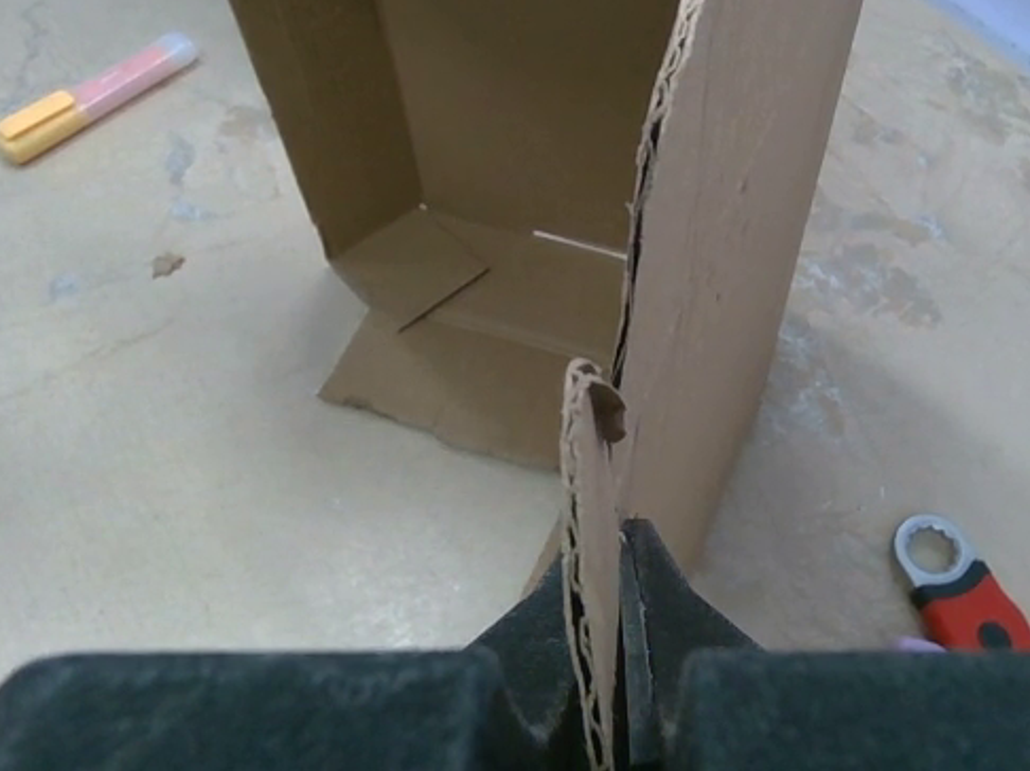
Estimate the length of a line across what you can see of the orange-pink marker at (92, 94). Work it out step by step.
True size ≈ 11.9 cm
Endpoints: (0, 149), (188, 39)
Size in pixels = √((188 − 0)² + (149 − 39)²) = 218 px
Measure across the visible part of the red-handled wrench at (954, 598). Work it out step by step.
True size ≈ 3.2 cm
Endpoints: (925, 620), (988, 573)
Size in pixels = √((988 − 925)² + (620 − 573)²) = 79 px
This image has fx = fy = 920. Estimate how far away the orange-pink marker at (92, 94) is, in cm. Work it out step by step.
Depth = focal length × true size / size in pixels = 920 × 11.9 / 218 = 50.2 cm
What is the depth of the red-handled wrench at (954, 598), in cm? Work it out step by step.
Depth = focal length × true size / size in pixels = 920 × 3.2 / 79 = 37.3 cm
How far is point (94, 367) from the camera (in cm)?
42.3
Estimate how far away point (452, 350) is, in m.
0.432
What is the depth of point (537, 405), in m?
0.417
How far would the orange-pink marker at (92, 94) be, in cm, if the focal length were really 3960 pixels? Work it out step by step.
Depth = focal length × true size / size in pixels = 3960 × 11.9 / 218 = 216.2 cm
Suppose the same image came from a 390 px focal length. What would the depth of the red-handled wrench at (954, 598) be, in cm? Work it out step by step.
Depth = focal length × true size / size in pixels = 390 × 3.2 / 79 = 15.8 cm
